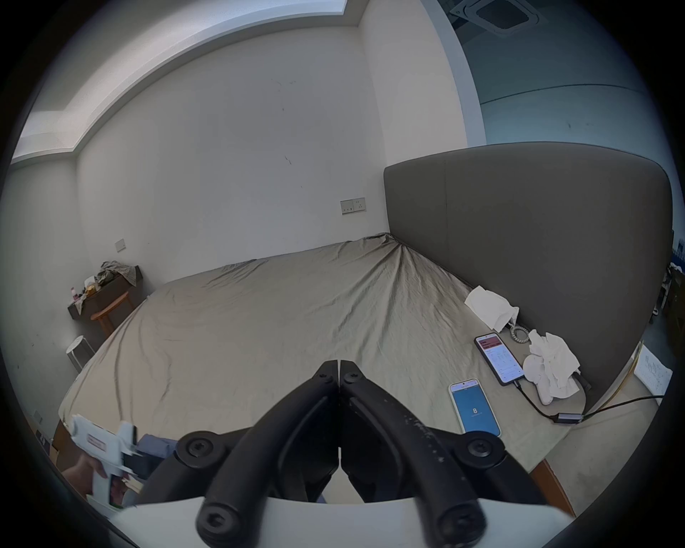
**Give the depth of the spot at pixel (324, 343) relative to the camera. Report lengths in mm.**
about 556 millimeters

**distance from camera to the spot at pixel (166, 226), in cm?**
about 119.2 centimeters

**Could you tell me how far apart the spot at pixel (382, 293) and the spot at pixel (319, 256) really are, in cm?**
about 62.8 centimeters

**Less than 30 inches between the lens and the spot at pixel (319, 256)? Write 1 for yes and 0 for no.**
0

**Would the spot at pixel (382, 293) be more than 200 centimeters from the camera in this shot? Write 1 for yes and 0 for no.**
0

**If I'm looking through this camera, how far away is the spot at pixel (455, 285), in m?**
about 0.709 meters

